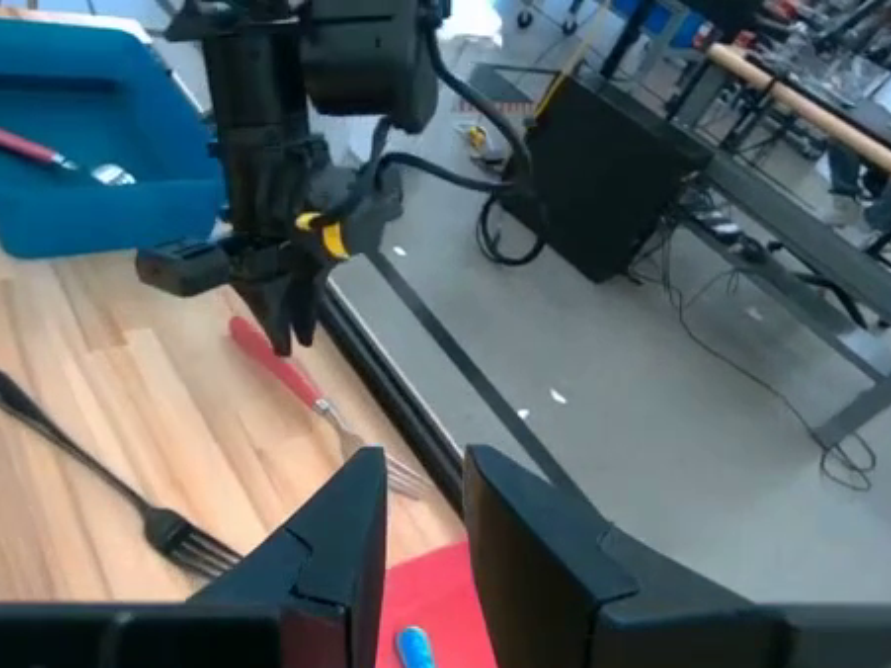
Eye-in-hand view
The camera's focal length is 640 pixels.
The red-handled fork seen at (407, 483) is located 35.3 centimetres from the end effector's fingertips.
